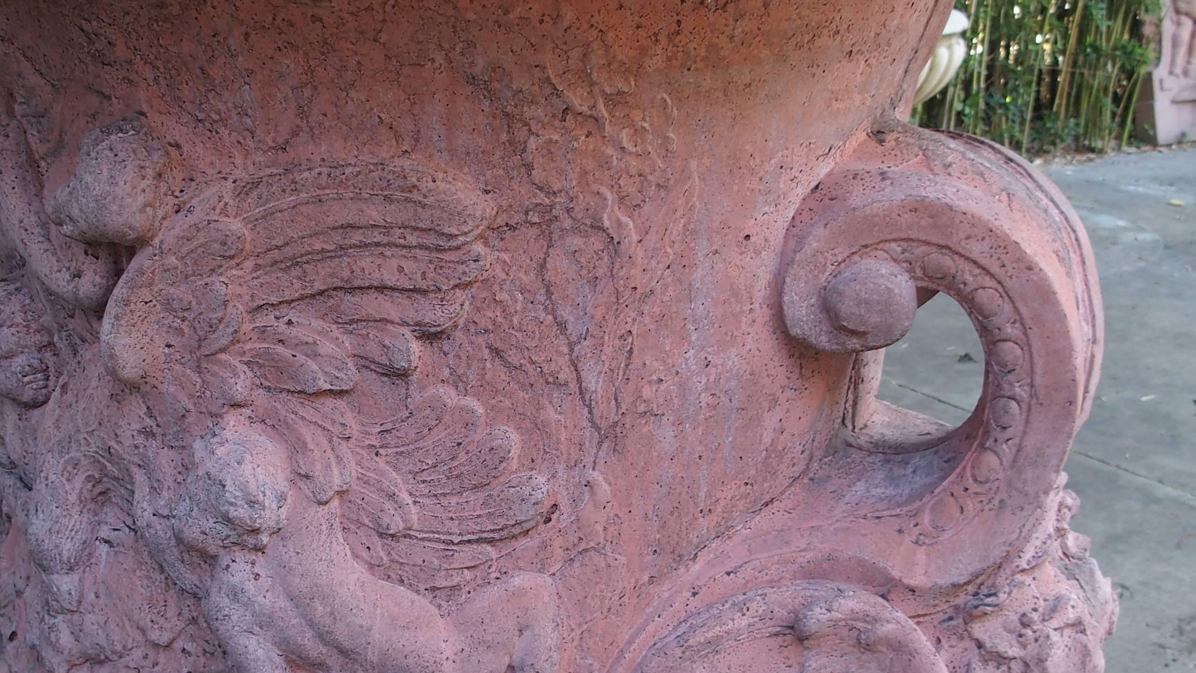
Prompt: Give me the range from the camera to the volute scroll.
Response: 921 millimetres.

